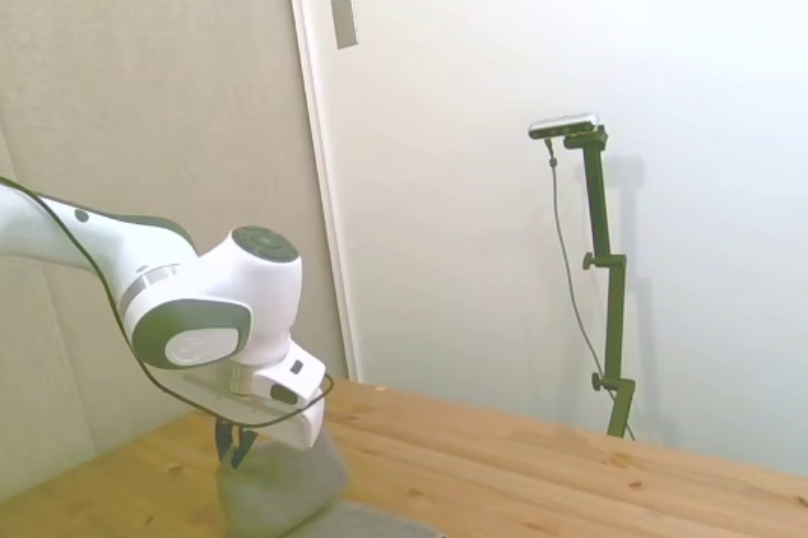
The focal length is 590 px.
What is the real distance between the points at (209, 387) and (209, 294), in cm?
18.4
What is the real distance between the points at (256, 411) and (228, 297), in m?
0.19
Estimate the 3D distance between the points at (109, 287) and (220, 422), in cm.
22.1
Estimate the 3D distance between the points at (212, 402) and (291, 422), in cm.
10.0
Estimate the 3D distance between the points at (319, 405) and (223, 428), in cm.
13.7
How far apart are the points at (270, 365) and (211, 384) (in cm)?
9.9
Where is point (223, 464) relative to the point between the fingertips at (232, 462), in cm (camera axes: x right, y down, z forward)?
-0.9, -0.1, -1.2
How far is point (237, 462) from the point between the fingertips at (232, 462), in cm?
2.4
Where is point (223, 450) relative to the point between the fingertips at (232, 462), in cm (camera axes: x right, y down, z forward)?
-0.6, -2.3, -2.6
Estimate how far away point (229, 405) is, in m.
0.71
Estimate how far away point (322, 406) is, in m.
0.71
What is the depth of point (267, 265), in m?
0.57
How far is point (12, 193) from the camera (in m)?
0.50
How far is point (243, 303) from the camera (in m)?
0.58
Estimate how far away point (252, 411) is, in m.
0.70
